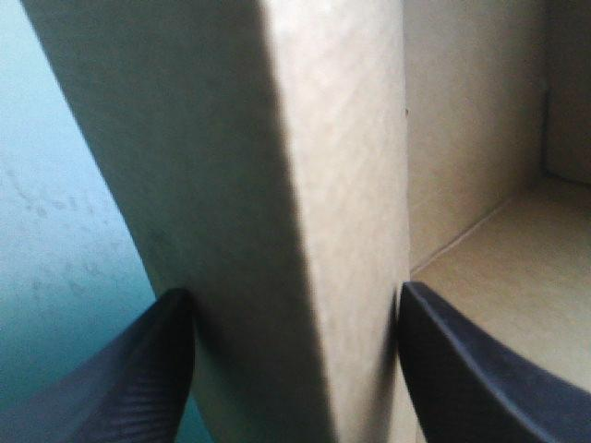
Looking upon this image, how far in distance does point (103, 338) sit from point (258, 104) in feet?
0.845

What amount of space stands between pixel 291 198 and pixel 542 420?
4.5cm

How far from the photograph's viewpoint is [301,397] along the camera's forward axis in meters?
0.093

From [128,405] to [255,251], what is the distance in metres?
0.033

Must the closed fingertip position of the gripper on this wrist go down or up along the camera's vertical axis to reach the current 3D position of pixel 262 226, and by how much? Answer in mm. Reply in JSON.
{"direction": "up", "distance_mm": 27}

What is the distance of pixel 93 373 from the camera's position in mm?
78

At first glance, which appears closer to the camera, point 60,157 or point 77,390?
point 77,390

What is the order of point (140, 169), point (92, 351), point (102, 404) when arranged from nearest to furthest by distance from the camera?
point (102, 404) → point (140, 169) → point (92, 351)

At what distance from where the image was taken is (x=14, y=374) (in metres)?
0.239

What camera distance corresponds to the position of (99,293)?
28.5cm

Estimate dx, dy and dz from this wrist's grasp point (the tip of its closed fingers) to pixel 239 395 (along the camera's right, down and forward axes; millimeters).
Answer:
(-15, 20, 1)

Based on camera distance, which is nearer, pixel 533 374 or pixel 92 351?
pixel 533 374

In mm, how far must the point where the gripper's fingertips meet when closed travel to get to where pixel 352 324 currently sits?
31

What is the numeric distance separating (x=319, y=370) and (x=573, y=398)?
0.040 m

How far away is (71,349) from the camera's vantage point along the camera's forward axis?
0.261m

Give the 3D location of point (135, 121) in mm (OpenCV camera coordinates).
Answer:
(-31, -15, 90)

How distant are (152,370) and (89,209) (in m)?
0.246

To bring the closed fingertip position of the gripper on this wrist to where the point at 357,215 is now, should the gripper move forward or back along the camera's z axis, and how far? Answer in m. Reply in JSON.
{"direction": "back", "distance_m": 0.031}

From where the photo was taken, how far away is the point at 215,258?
0.092 m

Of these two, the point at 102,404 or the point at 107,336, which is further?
the point at 107,336

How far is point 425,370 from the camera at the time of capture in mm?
100

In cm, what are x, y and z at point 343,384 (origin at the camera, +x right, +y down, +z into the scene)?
(1.0, 3.7, 9.2)

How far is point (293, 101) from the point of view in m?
0.062

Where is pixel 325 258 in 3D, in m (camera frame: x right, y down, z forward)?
(0.006, 0.010, 0.077)

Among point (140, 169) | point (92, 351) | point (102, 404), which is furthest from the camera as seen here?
point (92, 351)

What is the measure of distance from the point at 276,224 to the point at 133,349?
1.54 inches

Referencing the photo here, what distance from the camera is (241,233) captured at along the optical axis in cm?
7.9
